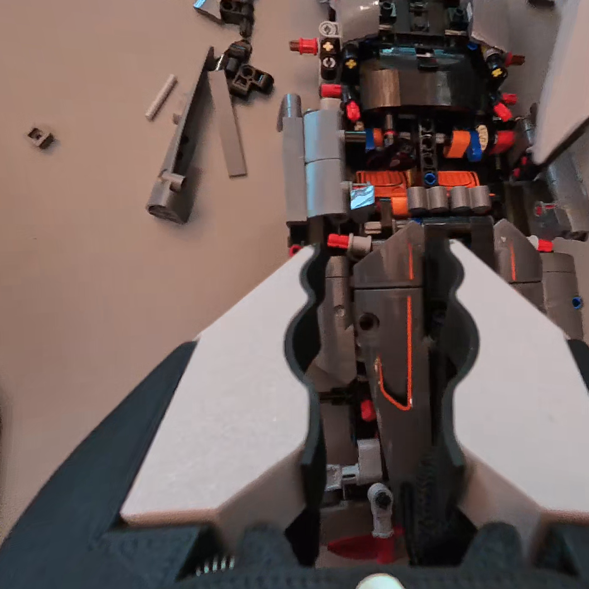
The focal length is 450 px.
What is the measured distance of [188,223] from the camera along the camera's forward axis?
8.53 inches

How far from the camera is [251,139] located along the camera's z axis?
0.222 m

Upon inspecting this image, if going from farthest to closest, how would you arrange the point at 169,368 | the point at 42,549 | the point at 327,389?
the point at 327,389, the point at 169,368, the point at 42,549

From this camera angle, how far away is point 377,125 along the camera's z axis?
7.34 inches

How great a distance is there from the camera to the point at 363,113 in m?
0.183

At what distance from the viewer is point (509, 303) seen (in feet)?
0.313

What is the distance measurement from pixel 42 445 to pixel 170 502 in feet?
0.527

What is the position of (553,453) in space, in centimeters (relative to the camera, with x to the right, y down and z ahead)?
(4.0, 2.5, 6.3)

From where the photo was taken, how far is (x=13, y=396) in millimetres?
207

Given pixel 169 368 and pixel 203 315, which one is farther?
pixel 203 315

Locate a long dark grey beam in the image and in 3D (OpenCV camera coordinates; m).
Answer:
(178, 158), at (-0.048, -0.060, 0.211)

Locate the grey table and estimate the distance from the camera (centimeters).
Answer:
[22, 268], 21.5 centimeters

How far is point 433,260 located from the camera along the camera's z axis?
0.144 metres

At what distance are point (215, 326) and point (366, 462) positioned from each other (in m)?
0.085

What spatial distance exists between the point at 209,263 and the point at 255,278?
2.1 cm

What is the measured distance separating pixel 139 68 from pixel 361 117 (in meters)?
0.112

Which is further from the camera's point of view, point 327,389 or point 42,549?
point 327,389

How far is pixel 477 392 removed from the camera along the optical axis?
0.247 feet

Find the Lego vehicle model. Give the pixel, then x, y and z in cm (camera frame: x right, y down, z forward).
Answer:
[419,129], at (5.3, -6.9, 18.1)

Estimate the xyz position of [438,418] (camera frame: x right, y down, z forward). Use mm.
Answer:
(49, 41, 144)
